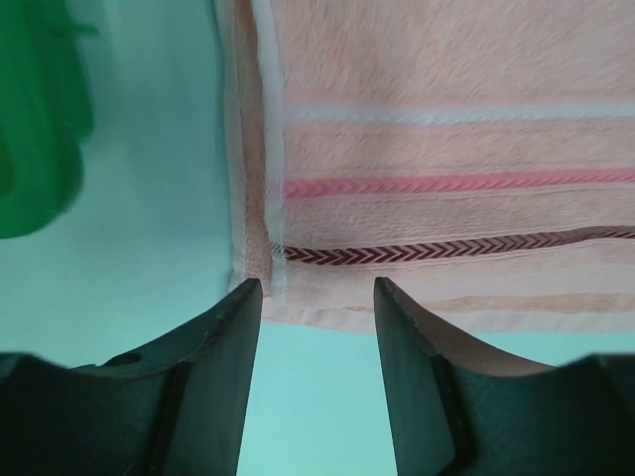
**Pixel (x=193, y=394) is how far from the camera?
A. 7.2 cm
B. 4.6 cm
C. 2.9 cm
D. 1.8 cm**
A. 7.2 cm

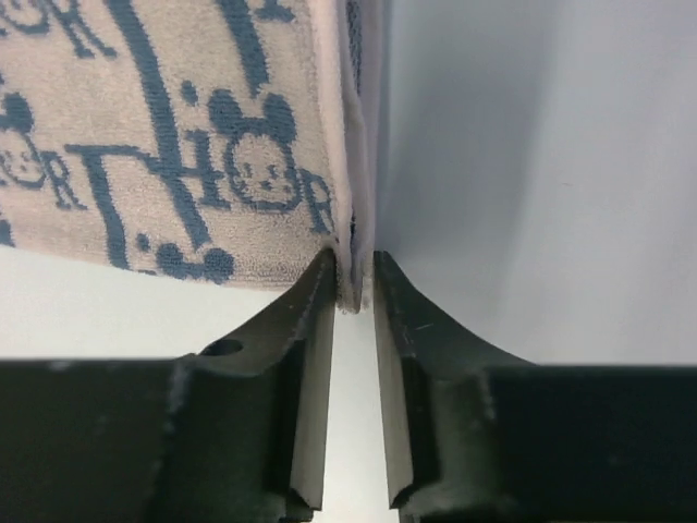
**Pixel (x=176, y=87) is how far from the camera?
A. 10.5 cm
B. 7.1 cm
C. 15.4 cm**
C. 15.4 cm

